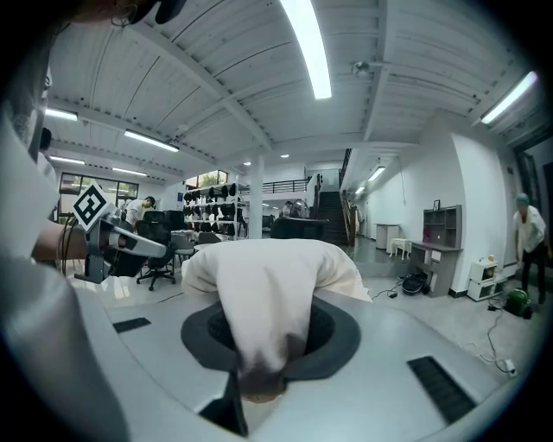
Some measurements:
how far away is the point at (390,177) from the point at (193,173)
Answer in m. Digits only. 6.63
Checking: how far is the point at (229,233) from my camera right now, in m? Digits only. 2.67
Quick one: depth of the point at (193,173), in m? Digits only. 4.19
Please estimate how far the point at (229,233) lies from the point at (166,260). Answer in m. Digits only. 1.31
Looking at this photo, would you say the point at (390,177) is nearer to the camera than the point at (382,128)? No
